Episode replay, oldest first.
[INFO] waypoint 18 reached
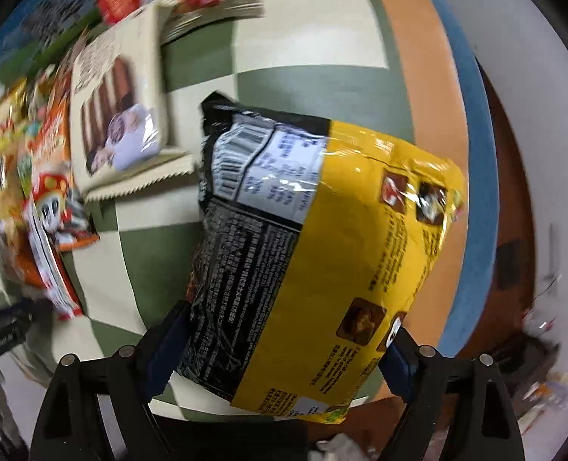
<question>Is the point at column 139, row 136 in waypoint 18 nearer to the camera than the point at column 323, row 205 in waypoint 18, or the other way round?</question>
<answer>Pretty sure it's the point at column 323, row 205 in waypoint 18.</answer>
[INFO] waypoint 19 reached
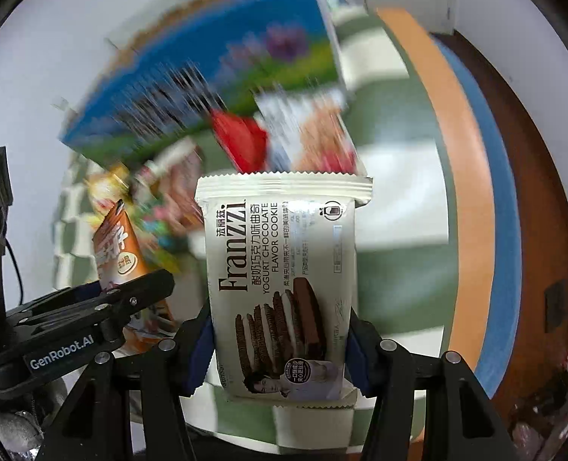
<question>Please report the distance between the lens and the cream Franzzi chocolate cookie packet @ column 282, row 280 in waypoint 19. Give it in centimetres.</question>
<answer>Somewhere near 9.5 cm.</answer>
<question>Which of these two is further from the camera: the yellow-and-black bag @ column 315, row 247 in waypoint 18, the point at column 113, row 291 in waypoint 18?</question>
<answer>I think the point at column 113, row 291 in waypoint 18.</answer>
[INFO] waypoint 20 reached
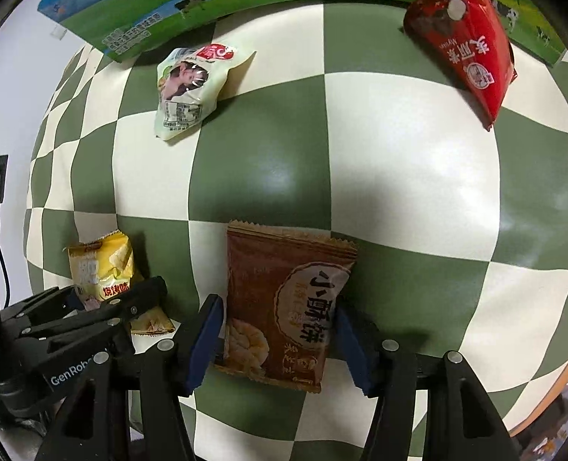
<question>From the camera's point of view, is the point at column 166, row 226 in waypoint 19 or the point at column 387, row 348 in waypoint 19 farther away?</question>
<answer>That's the point at column 166, row 226 in waypoint 19.</answer>
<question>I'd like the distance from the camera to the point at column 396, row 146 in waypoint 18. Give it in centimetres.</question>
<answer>Maybe 6.7 cm.</answer>
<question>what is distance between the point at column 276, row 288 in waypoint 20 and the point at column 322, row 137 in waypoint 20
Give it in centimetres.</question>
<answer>I get 7.0 cm.</answer>
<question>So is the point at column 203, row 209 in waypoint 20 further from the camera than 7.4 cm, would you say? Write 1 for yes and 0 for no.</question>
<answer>1</answer>
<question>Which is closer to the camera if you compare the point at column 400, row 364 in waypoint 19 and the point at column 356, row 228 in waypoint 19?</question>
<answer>The point at column 400, row 364 in waypoint 19, I think.</answer>
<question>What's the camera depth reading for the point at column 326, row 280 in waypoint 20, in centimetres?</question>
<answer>The depth is 9.6 cm.</answer>
